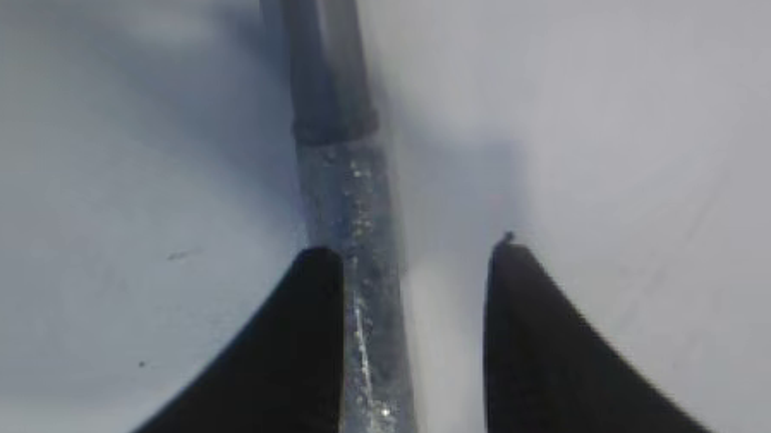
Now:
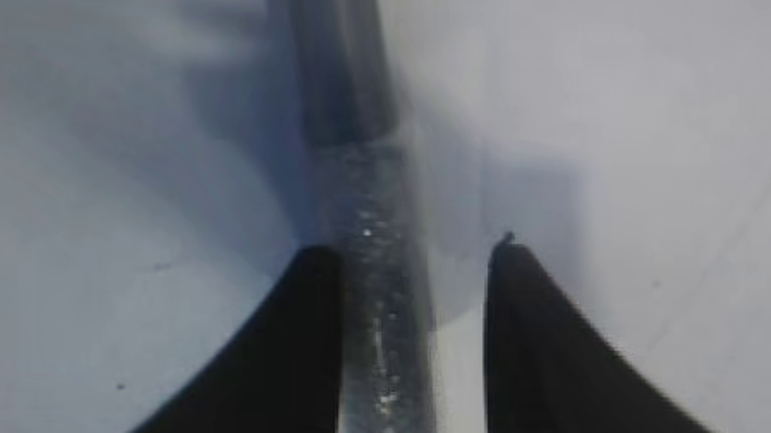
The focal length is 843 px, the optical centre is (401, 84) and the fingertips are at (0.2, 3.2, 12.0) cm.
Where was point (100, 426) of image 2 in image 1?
[125, 400]
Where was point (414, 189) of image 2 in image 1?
[390, 181]
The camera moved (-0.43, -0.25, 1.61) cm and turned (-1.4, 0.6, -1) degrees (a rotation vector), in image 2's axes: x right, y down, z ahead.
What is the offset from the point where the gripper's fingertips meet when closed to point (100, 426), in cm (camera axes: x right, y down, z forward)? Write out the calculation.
Same point in image 1: (125, 400)
Lens distortion: small
Without the rotation = (125, 400) rotated by (1.4, -0.6, 1) degrees = (112, 373)
Disparity in y = 373 - 426 = -53 px
Pixels from centre = 373 - 84 = 289 px
Depth = (focal length * move down - pixels from centre * move ahead) / disparity = (843 * (-0.25) - 289 * 1.61) / (-53) = (-210.75 - 465.29) / (-53) = -676.04 / (-53) = 12.8 cm
Right of the camera = (x - centre x) * depth / focal length = (100 - 401) * 12.8 / 843 = -4.6 cm
Down from the camera = (y - centre y) * depth / focal length = (426 - 84) * 12.8 / 843 = 5.2 cm
From the fingertips = (right, down, depth) - fingertips = (-4.6, 5.2, 12.8) - (0.2, 3.2, 12.0) = (-4.8, 2.0, 0.8) cm
Between the fingers? no
